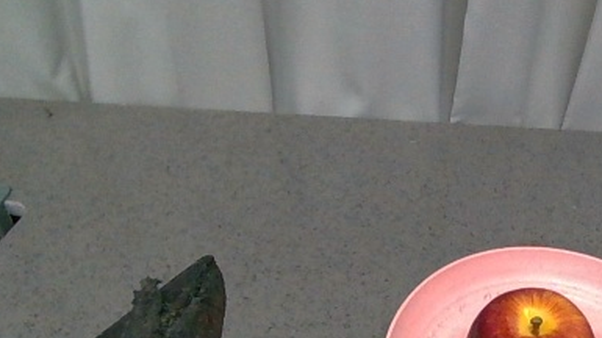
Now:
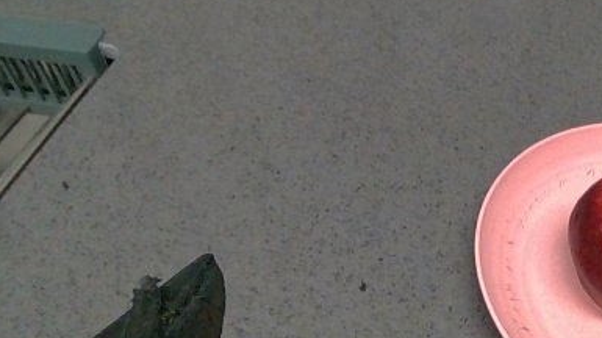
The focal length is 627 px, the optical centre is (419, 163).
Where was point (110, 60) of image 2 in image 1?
[16, 217]
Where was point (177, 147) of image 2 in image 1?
[85, 301]
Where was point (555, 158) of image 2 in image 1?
[453, 285]
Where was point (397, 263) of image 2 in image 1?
out of view
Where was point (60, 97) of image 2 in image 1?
out of view
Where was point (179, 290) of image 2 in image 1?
on the gripper
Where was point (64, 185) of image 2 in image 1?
out of view
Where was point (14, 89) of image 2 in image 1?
out of view
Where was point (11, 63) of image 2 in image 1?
out of view
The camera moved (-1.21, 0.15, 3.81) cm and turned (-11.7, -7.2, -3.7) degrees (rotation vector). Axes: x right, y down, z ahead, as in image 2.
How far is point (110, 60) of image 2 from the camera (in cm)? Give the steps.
Match in image 1: (16, 217)
Lens distortion: small
Without the rotation = (16, 217) rotated by (11.7, 7.2, 3.7) degrees = (119, 67)
Parallax in x = 119 - 110 = 9 px, too small to triangulate
Depth by eye ≈ 57.0 cm
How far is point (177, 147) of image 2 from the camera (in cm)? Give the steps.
Match in image 1: (85, 301)
Lens distortion: small
Without the rotation = (85, 301) rotated by (11.7, 7.2, 3.7) degrees = (182, 149)
Parallax in x = 182 - 177 = 5 px, too small to triangulate
Depth by eye ≈ 46.4 cm
